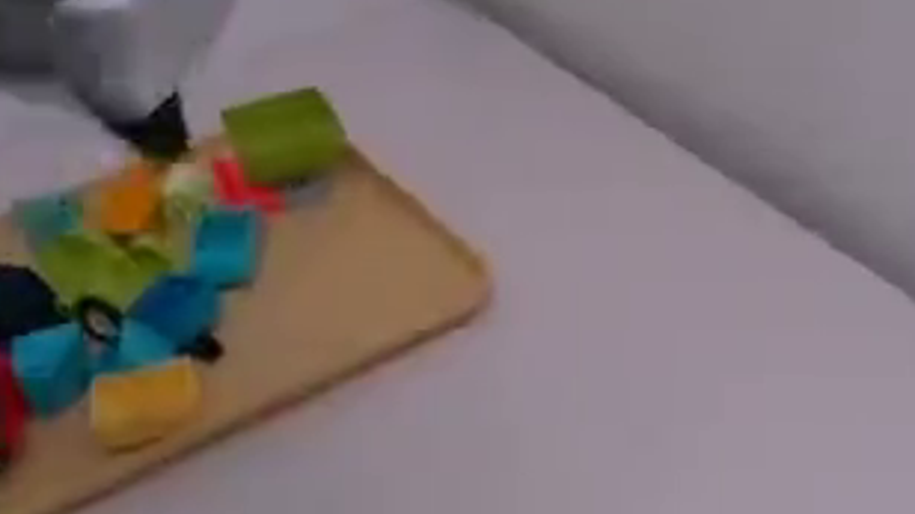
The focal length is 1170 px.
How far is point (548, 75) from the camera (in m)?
0.836
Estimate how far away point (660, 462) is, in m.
0.524
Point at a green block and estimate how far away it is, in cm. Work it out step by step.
Pixel: (286, 138)
Edges: (231, 153), (344, 124)
Span in pixels = sqrt((344 - 231)^2 + (153 - 124)^2) = 117 px
Physical span: about 7.0 cm
Distance = focal length * physical span / span in pixels = 1170 * 7.0 / 117 = 70.0 cm
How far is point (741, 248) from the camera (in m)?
0.649
